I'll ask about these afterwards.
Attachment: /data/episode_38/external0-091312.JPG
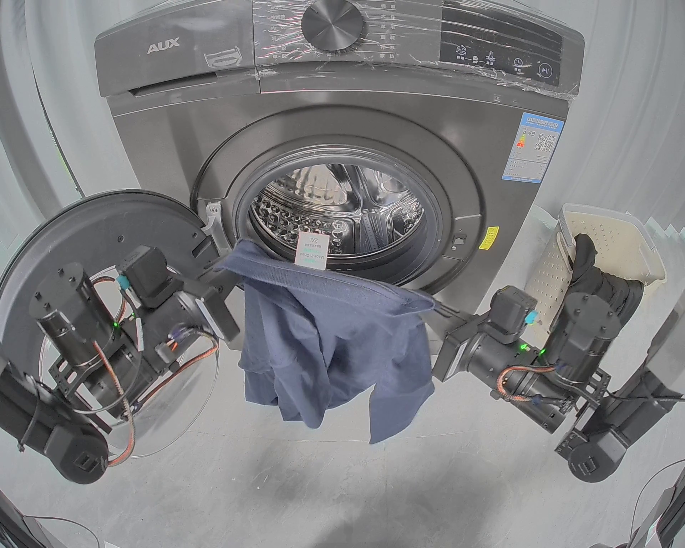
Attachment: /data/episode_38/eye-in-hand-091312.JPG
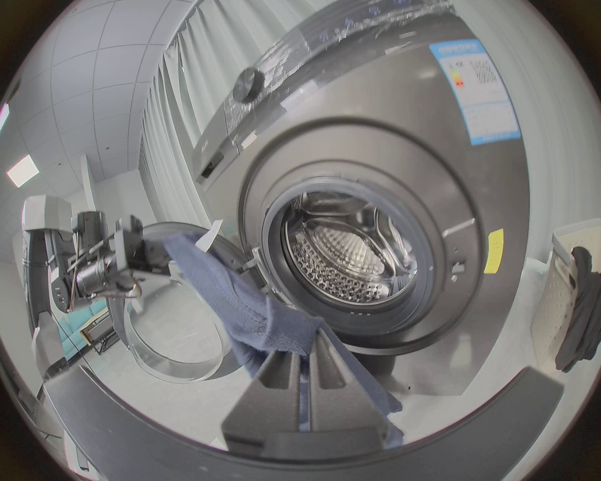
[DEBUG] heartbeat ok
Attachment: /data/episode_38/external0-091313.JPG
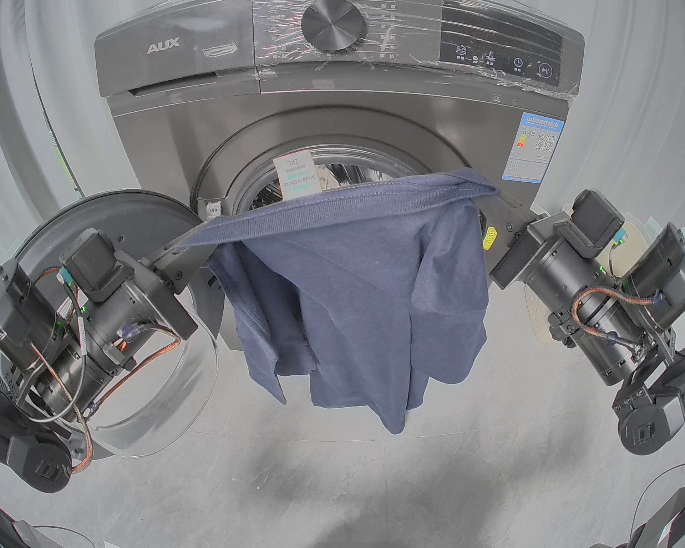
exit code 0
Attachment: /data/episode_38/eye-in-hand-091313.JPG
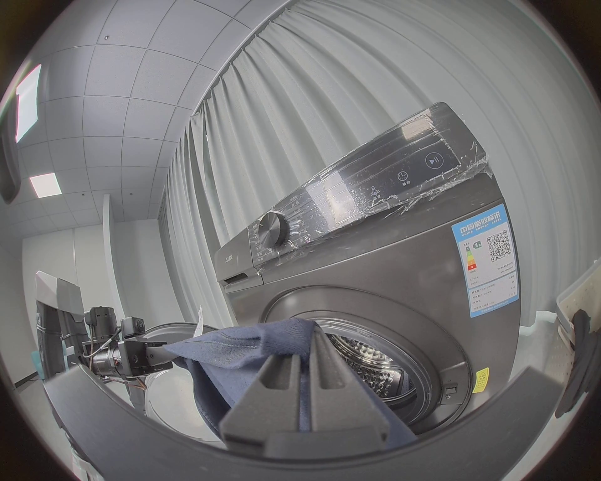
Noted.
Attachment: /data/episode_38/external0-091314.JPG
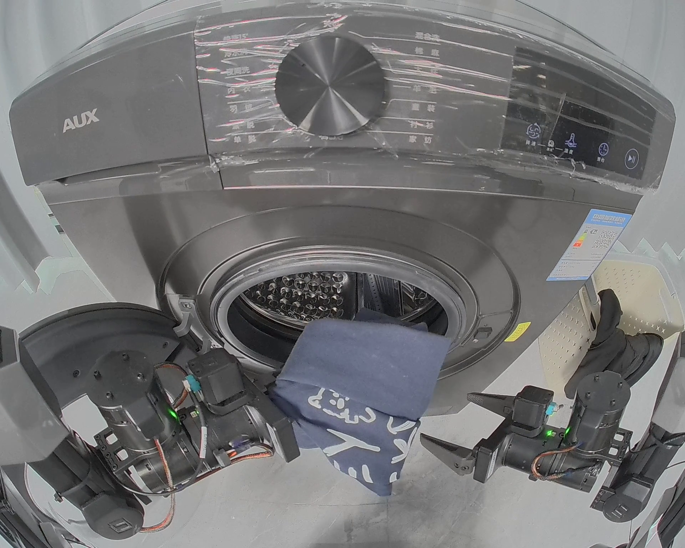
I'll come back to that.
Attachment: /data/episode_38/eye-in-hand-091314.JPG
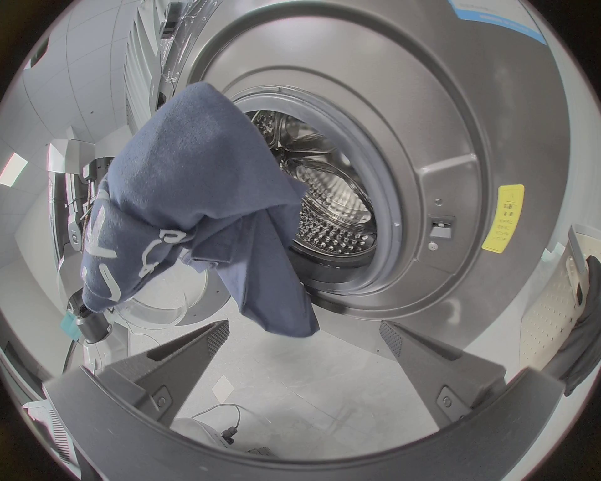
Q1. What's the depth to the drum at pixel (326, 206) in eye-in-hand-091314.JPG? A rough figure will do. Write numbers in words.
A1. five hundred thirty-three millimetres

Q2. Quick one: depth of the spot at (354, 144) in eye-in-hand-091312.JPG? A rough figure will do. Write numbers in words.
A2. one hundred seventy-five millimetres

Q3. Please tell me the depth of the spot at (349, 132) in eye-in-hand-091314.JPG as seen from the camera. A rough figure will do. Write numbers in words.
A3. one hundred three millimetres

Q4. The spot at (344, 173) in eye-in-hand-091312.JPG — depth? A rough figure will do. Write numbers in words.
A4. one hundred ninety-eight millimetres

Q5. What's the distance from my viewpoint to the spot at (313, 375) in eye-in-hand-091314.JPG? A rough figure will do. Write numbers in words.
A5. four hundred twenty-five millimetres

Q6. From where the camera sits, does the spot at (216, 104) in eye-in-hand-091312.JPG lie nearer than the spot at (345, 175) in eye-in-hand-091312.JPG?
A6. no

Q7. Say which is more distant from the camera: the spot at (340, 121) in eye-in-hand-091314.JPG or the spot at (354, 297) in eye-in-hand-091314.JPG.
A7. the spot at (354, 297) in eye-in-hand-091314.JPG

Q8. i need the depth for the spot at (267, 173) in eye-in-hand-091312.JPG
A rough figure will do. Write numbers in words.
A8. two hundred sixty-nine millimetres

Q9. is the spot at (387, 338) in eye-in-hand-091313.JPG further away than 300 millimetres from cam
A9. no

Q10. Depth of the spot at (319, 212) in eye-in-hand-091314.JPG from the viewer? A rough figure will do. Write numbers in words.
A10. five hundred fourteen millimetres

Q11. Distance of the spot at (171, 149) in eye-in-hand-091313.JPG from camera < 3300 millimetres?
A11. yes

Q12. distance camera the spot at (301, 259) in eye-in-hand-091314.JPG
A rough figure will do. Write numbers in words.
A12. three hundred seventy-eight millimetres

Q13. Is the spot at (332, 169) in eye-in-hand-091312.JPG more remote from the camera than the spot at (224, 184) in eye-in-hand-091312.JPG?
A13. no

